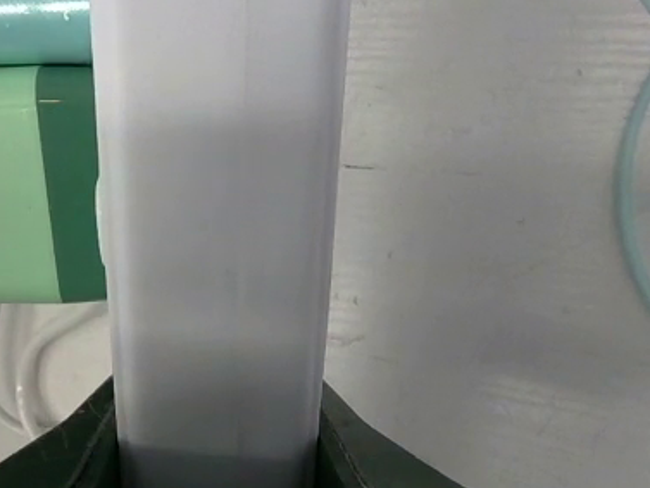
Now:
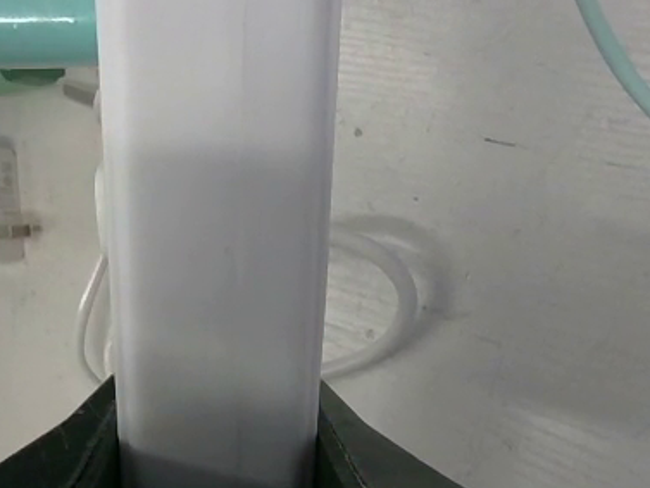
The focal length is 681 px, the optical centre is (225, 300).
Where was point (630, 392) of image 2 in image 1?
[523, 385]
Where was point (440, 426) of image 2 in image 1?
hidden
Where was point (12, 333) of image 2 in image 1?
out of view
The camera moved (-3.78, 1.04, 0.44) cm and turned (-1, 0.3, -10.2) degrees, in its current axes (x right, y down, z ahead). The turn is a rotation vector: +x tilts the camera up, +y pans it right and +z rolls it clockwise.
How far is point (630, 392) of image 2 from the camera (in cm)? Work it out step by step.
In image 1: (523, 385)
Lens distortion: small
With the camera's turn undone = (523, 385) rotated by (1, -0.3, 10.2) degrees = (499, 424)
Disparity in x = 499 - 630 = -131 px
Pixels from centre = 499 - 225 = 274 px
Depth = (focal length * move right - pixels from centre * move ahead) / disparity = (681 * (-3.78) - 274 * 0.44) / (-131) = (-2574.18 - 120.56) / (-131) = -2694.74 / (-131) = 20.6 cm
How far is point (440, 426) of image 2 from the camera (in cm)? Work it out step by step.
In image 1: hidden, so can't triangulate
Estimated depth: about 23.3 cm
